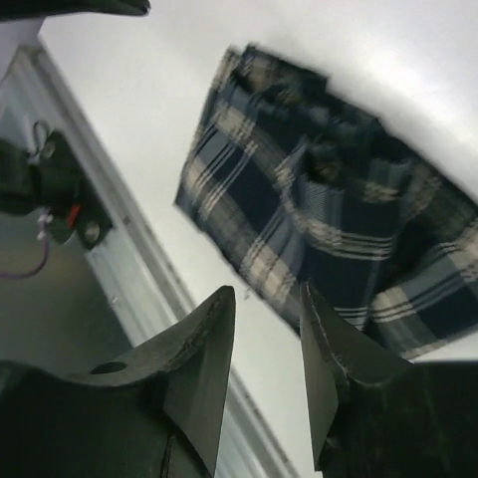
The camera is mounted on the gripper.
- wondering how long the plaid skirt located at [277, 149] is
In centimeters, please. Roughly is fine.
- 30 centimeters
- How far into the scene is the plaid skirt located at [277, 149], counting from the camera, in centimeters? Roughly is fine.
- 33 centimeters
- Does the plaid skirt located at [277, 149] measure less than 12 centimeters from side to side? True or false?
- false
